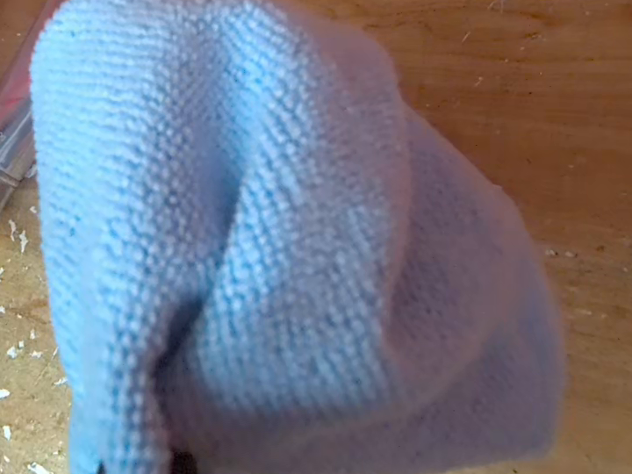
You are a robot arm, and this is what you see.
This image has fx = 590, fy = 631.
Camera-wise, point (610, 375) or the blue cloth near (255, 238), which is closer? blue cloth near (255, 238)
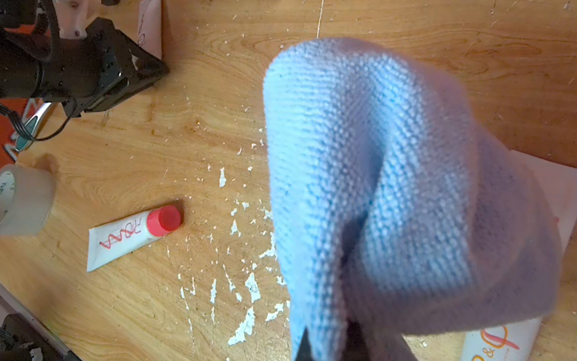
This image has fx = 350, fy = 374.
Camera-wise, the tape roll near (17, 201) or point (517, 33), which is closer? point (517, 33)
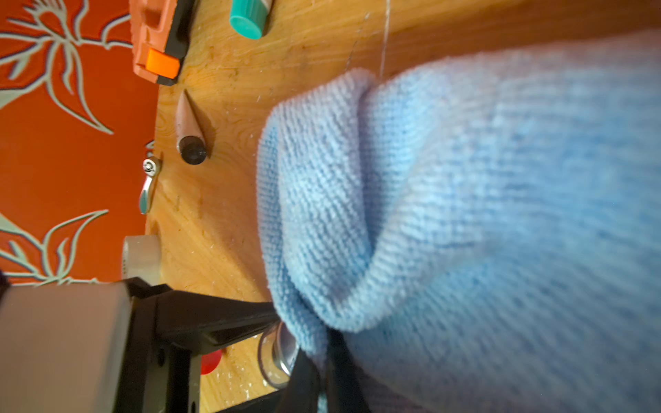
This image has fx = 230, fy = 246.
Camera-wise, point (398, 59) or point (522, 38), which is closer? point (522, 38)
